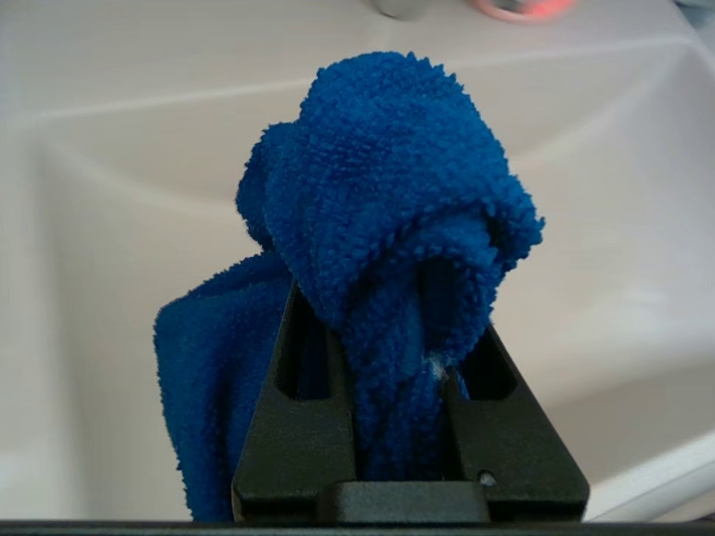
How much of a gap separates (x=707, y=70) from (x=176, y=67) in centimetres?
47.0

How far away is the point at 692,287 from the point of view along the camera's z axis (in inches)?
18.48

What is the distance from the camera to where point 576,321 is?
458 millimetres

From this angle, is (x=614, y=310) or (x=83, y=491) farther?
(x=614, y=310)

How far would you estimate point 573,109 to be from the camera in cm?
50.7

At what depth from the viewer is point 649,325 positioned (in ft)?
1.497

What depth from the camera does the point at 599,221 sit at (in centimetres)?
50.2

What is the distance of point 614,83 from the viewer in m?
0.502

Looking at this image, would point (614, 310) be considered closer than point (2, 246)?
No

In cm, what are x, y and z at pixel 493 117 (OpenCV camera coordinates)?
(12.9, -14.4, 47.4)

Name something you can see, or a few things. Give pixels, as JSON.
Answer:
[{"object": "towel", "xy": [390, 186]}]

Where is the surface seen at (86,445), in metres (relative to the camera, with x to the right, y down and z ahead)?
(-0.146, 0.096, 0.252)

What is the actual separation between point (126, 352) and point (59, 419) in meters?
0.084

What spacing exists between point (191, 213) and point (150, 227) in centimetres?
3.8

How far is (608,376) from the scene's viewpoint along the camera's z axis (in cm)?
42.7

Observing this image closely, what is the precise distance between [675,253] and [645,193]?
0.067 metres

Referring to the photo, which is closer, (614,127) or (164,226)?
(164,226)

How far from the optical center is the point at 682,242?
48.3 centimetres
